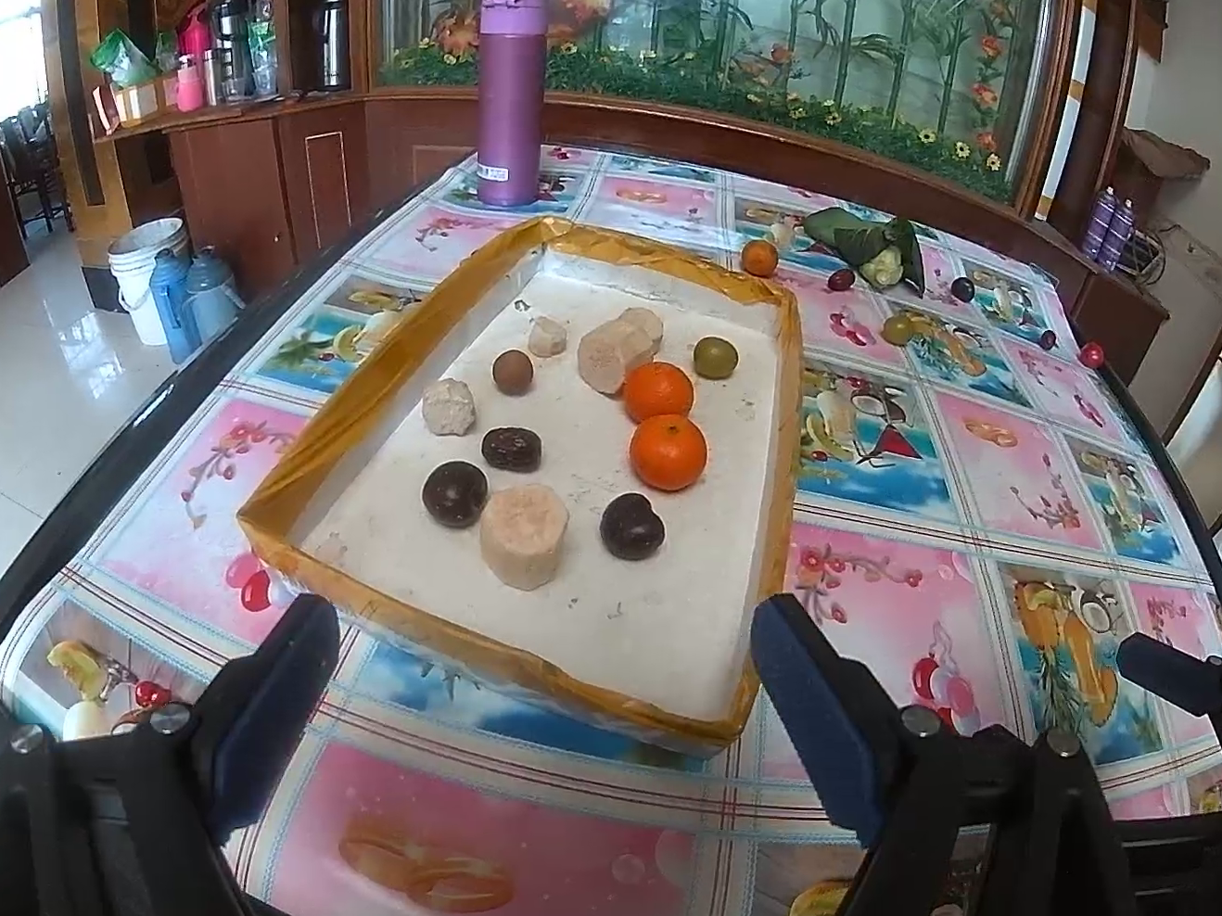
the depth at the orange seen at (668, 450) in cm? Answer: 24.4 cm
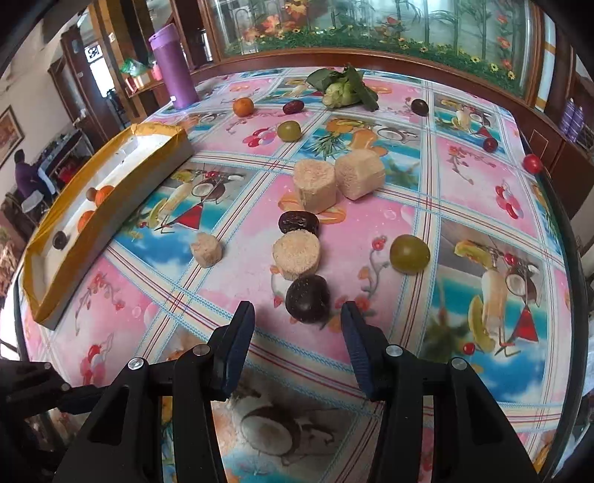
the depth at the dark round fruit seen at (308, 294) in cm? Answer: 11.5 cm
